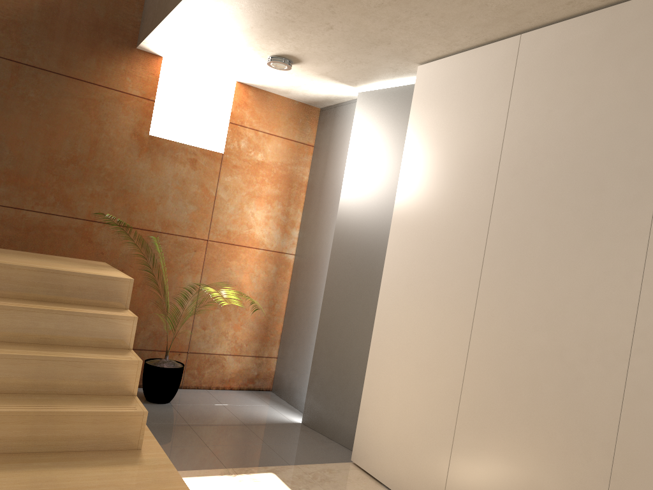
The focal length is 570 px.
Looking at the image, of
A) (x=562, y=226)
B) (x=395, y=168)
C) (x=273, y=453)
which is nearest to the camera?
(x=562, y=226)

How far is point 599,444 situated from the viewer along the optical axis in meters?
2.16

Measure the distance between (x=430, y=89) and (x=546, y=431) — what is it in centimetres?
201

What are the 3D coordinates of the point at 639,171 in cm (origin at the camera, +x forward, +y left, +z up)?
(220, -122, 29)

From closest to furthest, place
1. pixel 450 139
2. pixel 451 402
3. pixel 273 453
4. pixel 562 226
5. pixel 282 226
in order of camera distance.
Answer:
pixel 562 226 < pixel 451 402 < pixel 450 139 < pixel 273 453 < pixel 282 226

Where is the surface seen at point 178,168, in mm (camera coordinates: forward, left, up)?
(4407, 1150, 599)

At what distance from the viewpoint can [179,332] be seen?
4505 millimetres

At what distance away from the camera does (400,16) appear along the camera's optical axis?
2.90 m

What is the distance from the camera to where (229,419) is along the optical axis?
3.99m

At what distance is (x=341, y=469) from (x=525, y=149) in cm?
207

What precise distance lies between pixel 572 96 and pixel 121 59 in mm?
3140

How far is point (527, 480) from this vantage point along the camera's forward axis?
2406 mm

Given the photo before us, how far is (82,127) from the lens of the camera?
4.04 metres

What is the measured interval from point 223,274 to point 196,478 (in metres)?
2.03

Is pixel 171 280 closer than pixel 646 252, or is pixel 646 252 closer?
pixel 646 252

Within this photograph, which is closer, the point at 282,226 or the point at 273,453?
the point at 273,453

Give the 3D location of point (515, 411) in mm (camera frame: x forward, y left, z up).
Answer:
(2511, -839, -737)

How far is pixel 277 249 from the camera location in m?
4.89

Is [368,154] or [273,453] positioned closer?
[273,453]

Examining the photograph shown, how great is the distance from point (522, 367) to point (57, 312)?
2.29m

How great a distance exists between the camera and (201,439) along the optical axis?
3.50 m

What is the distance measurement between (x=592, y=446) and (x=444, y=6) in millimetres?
2044

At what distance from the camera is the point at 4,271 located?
9.78 ft
